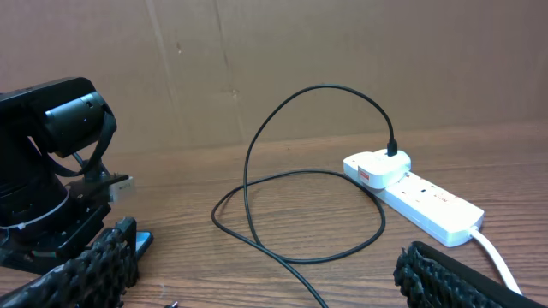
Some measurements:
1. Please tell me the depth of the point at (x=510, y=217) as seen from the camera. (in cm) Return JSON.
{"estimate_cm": 33.1}
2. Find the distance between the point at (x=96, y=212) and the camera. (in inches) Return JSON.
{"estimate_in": 11.6}
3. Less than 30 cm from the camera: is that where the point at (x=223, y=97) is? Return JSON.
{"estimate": false}
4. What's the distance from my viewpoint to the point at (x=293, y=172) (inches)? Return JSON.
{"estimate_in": 19.8}
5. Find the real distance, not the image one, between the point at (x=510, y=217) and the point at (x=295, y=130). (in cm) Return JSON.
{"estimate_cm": 39.9}
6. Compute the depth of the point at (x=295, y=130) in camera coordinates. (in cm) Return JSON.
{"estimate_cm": 62.8}
